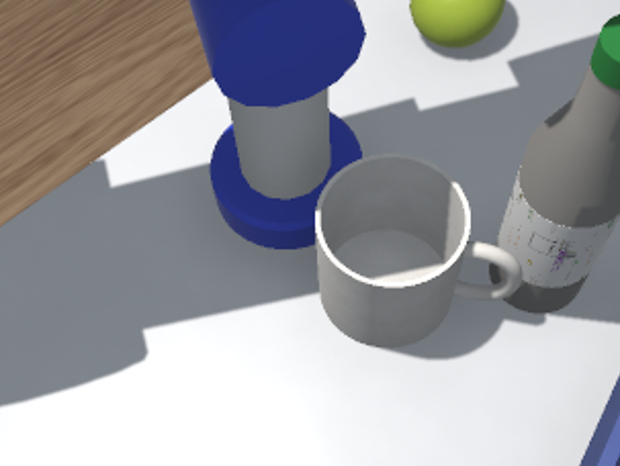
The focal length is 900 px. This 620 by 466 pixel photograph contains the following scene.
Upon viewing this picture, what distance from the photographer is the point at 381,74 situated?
695mm

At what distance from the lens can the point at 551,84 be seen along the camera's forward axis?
0.684m

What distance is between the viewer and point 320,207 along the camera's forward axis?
53.3 centimetres

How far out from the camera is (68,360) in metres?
0.592

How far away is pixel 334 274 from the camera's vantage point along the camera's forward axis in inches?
20.78

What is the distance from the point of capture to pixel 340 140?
0.626 m

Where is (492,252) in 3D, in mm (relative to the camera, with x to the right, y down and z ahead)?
(104, 12, 528)

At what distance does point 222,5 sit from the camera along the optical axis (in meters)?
0.439

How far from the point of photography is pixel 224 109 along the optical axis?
2.251 ft

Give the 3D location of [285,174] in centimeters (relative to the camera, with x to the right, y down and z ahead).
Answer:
(-1.6, -3.7, 57.8)

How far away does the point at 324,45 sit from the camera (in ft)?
1.514
